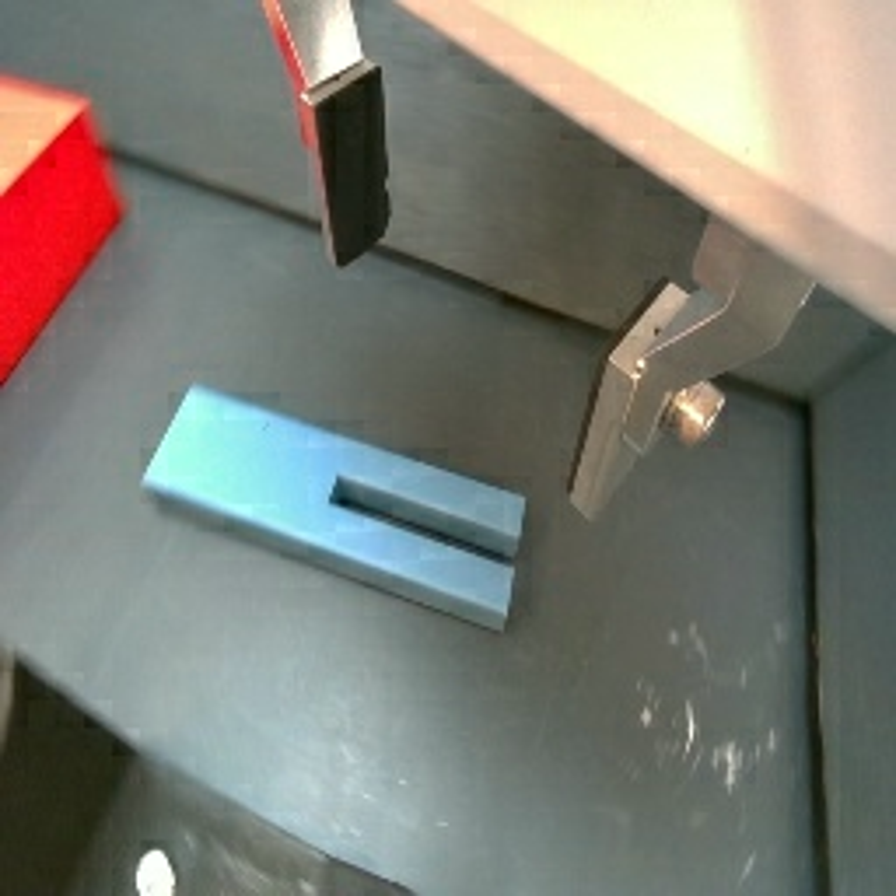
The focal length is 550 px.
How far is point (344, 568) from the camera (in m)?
0.213
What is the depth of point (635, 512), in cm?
23.5
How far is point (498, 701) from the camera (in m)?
0.199
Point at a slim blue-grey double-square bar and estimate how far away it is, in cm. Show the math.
Position in the image: (421, 533)
Opposite edges: (163, 443), (510, 564)
Span in the image = √((510 − 163)² + (564 − 443)²) = 367 px
Physical span ≈ 14.8 cm
Depth = focal length × physical span / span in the image = 550 × 14.8 / 367 = 22.2 cm
